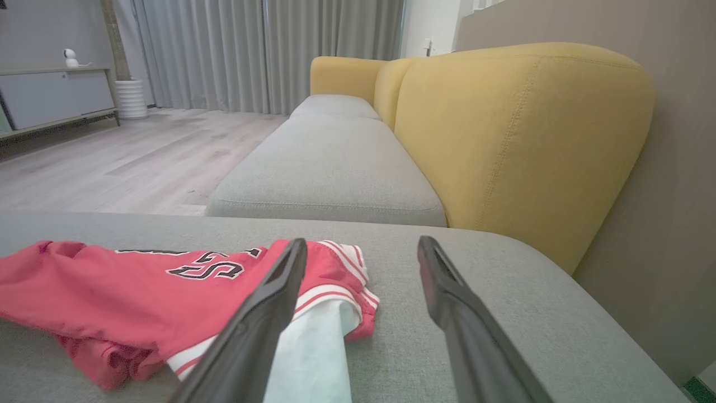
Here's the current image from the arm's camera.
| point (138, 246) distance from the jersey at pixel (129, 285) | 14.6 centimeters |
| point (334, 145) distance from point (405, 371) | 75.9 centimeters |
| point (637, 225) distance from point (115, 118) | 388.9 centimeters |
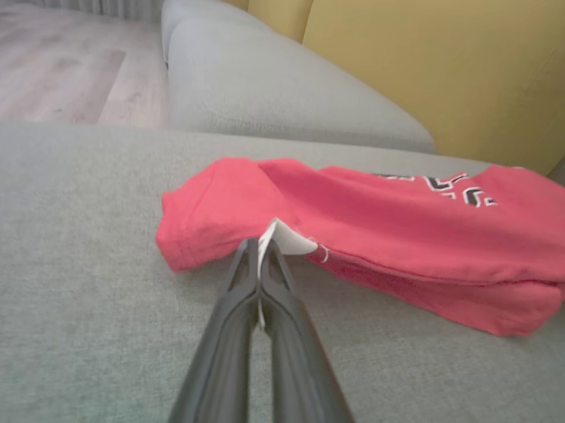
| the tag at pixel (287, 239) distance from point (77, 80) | 163.5 centimeters |
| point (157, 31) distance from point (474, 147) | 290.2 centimeters |
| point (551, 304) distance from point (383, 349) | 10.2 centimeters |
